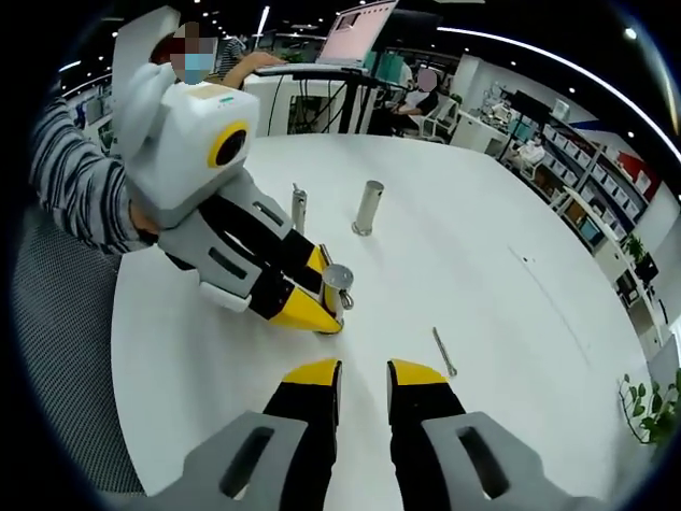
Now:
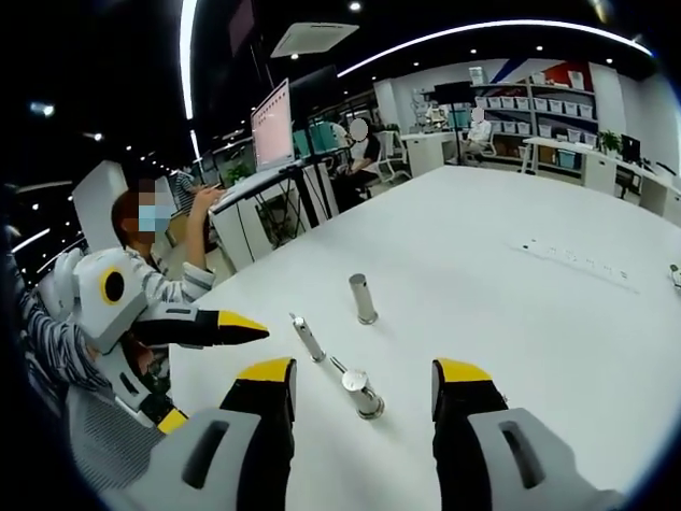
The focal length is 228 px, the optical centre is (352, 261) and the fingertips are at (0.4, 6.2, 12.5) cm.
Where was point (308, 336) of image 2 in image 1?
[301, 212]
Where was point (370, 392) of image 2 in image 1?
[348, 297]
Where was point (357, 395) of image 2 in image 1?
[332, 292]
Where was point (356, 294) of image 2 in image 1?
[366, 199]
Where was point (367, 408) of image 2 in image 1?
[335, 309]
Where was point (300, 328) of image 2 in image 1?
[298, 200]
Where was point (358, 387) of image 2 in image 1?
[337, 287]
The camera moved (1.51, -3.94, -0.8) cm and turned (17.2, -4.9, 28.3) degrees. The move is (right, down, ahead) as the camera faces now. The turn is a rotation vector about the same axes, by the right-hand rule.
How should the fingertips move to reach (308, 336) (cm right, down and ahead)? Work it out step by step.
Same point in image 1: (301, 212)
Lens distortion: too large to triangulate
Depth ~ 22.4 cm
Right of the camera ~ -4.6 cm
Down from the camera ~ 7.8 cm
From the fingertips = (right, down, depth) - fingertips = (-4.6, 7.8, 22.4) - (0.4, 6.2, 12.5) = (-5.0, 1.6, 9.9) cm
If I closed now, would that point be between the fingertips? no
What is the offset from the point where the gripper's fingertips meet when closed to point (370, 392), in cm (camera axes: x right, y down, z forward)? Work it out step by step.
Same point in image 1: (348, 297)
Lens distortion: too large to triangulate
Depth ~ 15.1 cm
Right of the camera ~ 1.4 cm
Down from the camera ~ 9.9 cm
From the fingertips = (right, down, depth) - fingertips = (1.4, 9.9, 15.1) - (0.4, 6.2, 12.5) = (1.0, 3.7, 2.6) cm
If I closed now, would that point be between the fingertips? no
